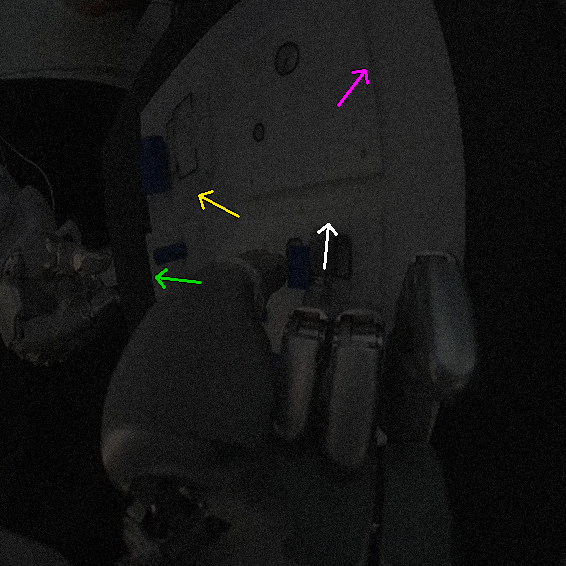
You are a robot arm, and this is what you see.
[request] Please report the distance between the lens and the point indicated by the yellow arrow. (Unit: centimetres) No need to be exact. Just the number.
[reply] 22
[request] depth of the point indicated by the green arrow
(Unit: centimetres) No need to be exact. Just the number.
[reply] 30
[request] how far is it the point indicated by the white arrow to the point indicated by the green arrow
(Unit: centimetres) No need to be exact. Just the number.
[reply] 27
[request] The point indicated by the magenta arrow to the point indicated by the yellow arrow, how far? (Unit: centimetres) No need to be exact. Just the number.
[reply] 19
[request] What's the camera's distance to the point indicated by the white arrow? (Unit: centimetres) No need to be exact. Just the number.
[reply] 14
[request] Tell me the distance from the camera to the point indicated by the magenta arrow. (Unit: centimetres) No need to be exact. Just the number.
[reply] 10
